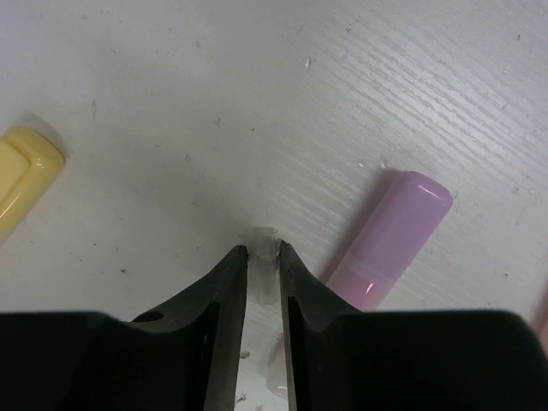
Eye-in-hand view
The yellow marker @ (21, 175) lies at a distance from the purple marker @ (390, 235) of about 15 cm.
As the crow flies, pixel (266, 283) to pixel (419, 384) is 13 cm.
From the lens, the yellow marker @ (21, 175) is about 13 cm away.
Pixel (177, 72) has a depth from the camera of 13 cm.
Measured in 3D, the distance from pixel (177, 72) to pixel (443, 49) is 10 cm.
